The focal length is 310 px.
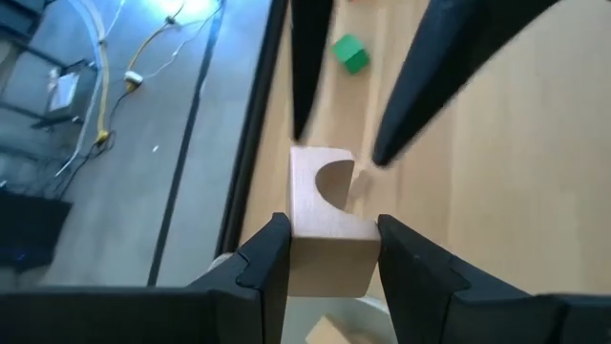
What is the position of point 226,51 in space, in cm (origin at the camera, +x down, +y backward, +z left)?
(-79.6, -197.1, 52.3)

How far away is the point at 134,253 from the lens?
1.79 meters

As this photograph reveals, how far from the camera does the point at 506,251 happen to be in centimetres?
25.7

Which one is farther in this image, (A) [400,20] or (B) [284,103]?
(B) [284,103]

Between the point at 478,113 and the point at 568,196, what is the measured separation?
104 millimetres

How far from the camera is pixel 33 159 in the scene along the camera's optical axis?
253.7 cm

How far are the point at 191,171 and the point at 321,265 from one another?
5.876 ft

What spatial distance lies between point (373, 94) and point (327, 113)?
2.37 inches

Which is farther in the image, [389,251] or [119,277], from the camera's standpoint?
[119,277]

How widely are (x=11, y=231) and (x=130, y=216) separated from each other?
0.86m

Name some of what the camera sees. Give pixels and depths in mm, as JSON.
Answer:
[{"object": "green block", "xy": [348, 53], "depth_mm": 375}, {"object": "pale wood block", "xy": [325, 224], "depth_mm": 106}]

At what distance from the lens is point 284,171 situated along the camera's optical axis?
15.49 inches

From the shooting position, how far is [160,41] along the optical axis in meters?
2.44

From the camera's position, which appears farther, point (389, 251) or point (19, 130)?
point (19, 130)

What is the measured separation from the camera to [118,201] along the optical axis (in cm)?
202.0

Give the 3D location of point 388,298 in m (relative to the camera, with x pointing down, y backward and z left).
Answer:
(0.037, -0.092, -0.024)

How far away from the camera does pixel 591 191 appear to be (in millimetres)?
242

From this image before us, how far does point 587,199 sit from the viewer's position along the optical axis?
0.24 metres
